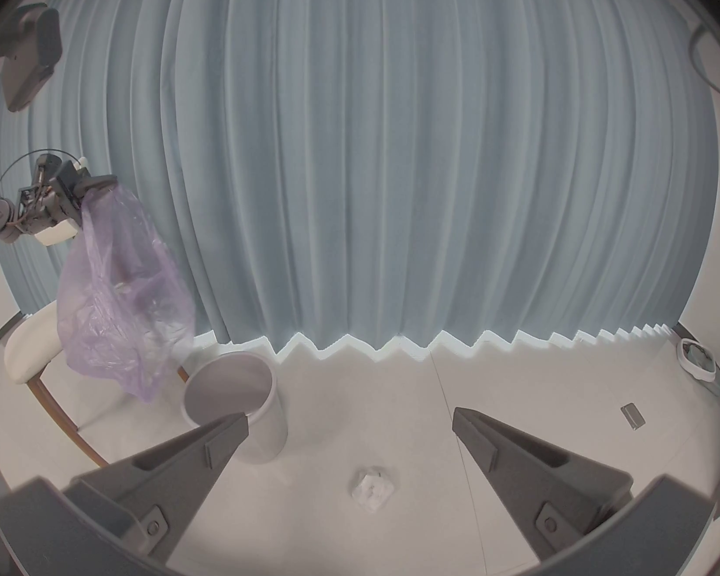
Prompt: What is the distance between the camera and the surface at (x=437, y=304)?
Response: About 72.0 cm.

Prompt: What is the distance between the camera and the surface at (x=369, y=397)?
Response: About 65.6 cm.

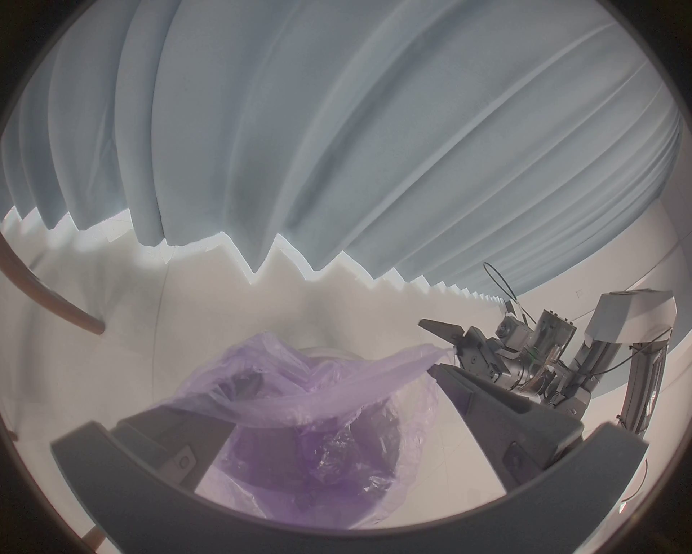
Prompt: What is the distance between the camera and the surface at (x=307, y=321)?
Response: About 45.7 cm.

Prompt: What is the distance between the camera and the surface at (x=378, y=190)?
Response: About 31.6 cm.

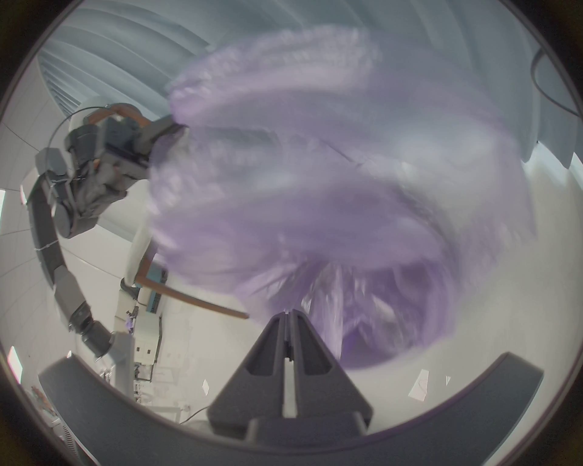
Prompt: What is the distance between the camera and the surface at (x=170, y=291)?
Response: About 38.0 cm.

